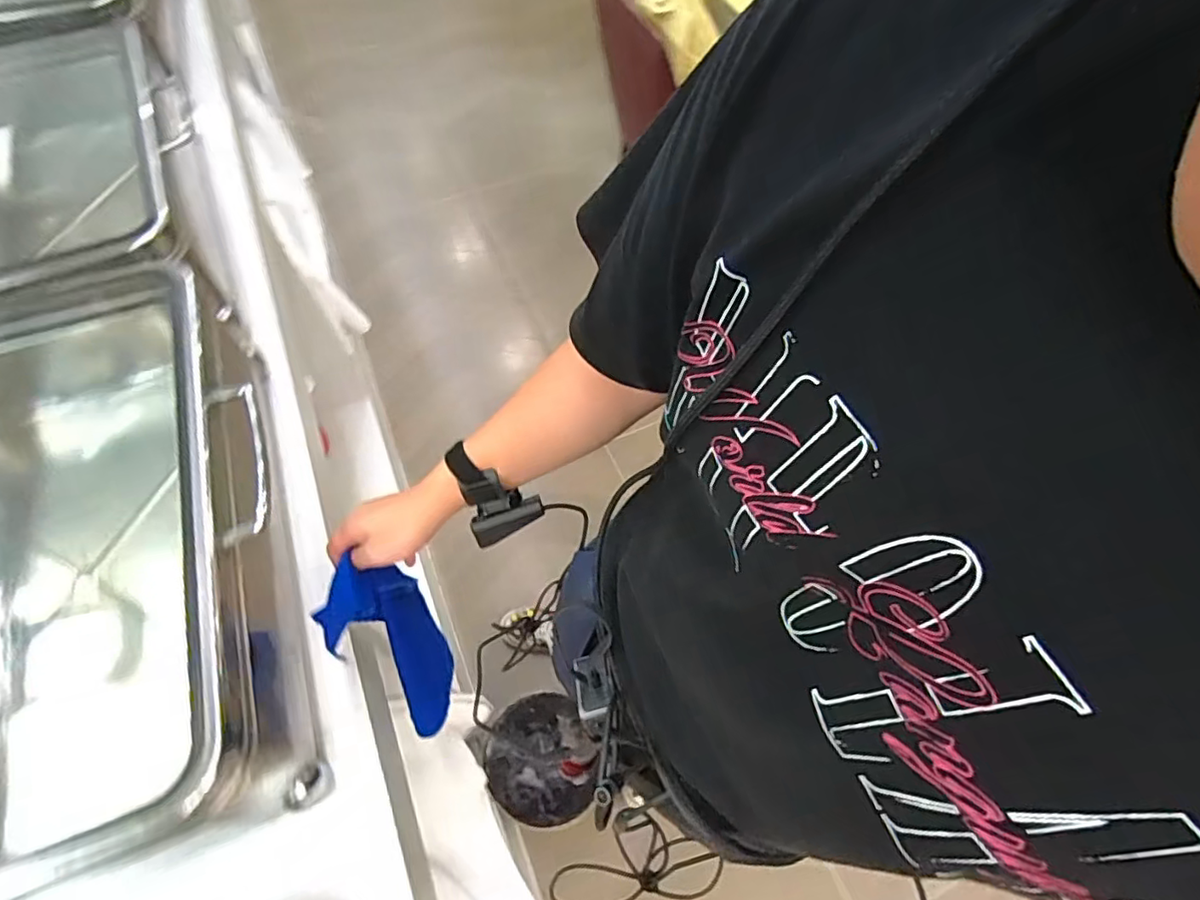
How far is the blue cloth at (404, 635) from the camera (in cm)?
64.9
